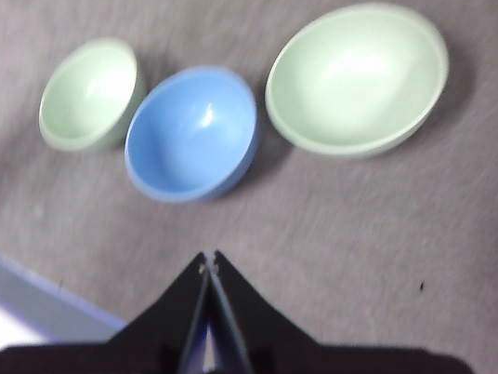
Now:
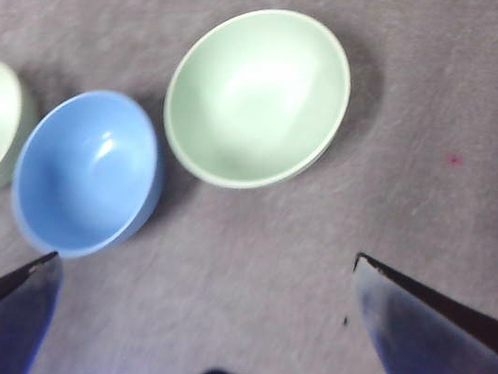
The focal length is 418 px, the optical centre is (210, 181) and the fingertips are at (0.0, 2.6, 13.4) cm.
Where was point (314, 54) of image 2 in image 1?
[410, 49]
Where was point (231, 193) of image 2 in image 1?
[318, 167]
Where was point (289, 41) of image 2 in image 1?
[387, 35]
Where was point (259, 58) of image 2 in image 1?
[355, 50]
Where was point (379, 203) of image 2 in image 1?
[465, 185]
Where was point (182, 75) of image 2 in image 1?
[284, 59]
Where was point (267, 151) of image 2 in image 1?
[357, 129]
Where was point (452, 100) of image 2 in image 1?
out of view
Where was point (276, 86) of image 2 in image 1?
[370, 75]
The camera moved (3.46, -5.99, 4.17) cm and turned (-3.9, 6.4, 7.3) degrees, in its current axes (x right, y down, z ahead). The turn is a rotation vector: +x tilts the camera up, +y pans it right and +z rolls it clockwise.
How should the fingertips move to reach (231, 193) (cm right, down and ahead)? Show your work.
Same point in image 1: (318, 167)
Lens distortion: small
With the camera's turn undone = (318, 167) rotated by (3.9, -6.4, -7.3) degrees = (266, 129)
Disparity in y = 129 - 193 = -64 px
Pixels from centre = 129 - 181 = -52 px
Depth = (focal length * move down - pixels from centre * move ahead) / disparity = (418 * (-5.99) - (-52) * 4.17) / (-64) = (-2503.82 - (-216.84)) / (-64) = -2286.98 / (-64) = 35.7 cm
Right of the camera = (x - centre x) * depth / focal length = (231 - 210) * 35.7 / 418 = 1.8 cm
Down from the camera = (y - centre y) * depth / focal length = (193 - 181) * 35.7 / 418 = 1.0 cm
Offset = (right, down, depth) - fingertips = (1.8, 1.0, 35.7) - (0.0, 2.6, 13.4) = (1.8, -1.6, 22.3) cm
Between the fingers? no
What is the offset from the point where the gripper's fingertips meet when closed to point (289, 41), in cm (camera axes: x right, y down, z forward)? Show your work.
Same point in image 1: (387, 35)
Lens distortion: small
With the camera's turn undone = (387, 35) rotated by (3.9, -6.4, -7.3) degrees = (317, -10)
Disparity in y = -10 - 41 = -51 px
Pixels from centre = -10 - 181 = -191 px
Depth = (focal length * move down - pixels from centre * move ahead) / disparity = (418 * (-5.99) - (-191) * 4.17) / (-51) = (-2503.82 - (-796.47)) / (-51) = -1707.35 / (-51) = 33.5 cm
Right of the camera = (x - centre x) * depth / focal length = (289 - 210) * 33.5 / 418 = 6.3 cm
Down from the camera = (y - centre y) * depth / focal length = (41 - 181) * 33.5 / 418 = -11.2 cm
Offset = (right, down, depth) - fingertips = (6.3, -11.2, 33.5) - (0.0, 2.6, 13.4) = (6.3, -13.8, 20.1) cm
Between the fingers? no
